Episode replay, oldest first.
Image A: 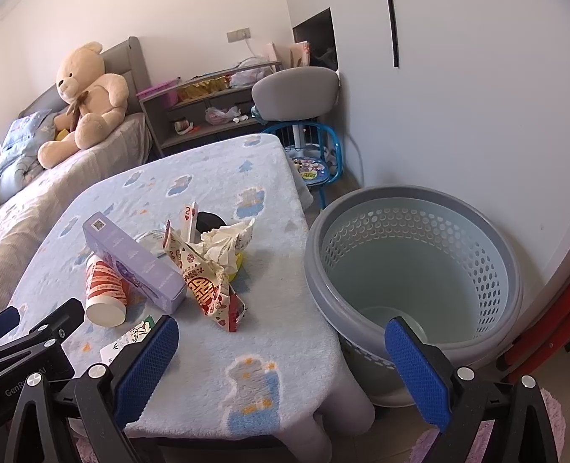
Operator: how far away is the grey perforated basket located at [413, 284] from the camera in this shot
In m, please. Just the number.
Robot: 0.416
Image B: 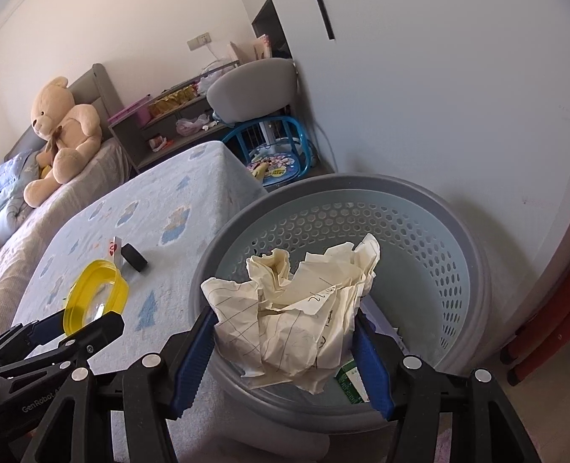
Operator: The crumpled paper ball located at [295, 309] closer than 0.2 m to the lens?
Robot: yes
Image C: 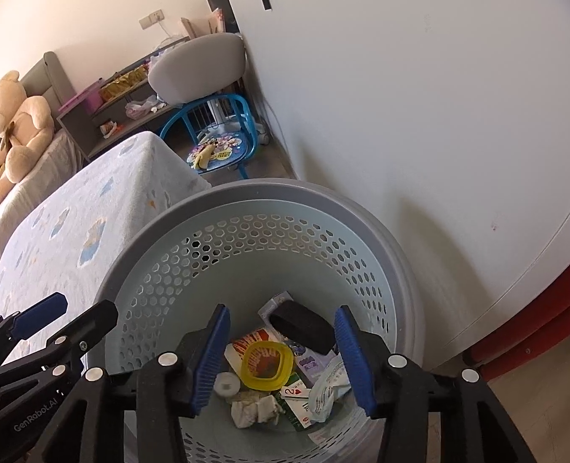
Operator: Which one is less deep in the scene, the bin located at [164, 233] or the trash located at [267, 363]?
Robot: bin
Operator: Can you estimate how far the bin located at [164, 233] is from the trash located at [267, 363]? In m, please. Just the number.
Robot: 0.222
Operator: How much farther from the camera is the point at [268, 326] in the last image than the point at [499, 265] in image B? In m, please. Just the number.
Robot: 0.115
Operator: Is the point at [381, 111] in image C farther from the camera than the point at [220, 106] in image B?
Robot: no
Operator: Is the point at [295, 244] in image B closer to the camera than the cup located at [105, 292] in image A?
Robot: no
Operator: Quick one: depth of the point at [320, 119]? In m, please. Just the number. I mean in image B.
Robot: 0.888
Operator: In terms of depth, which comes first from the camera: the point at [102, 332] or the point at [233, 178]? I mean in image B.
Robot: point at [102, 332]
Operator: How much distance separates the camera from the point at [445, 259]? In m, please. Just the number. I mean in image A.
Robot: 0.354
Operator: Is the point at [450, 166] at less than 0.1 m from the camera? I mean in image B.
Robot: no
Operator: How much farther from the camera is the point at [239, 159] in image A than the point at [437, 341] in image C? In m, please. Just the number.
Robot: 0.303
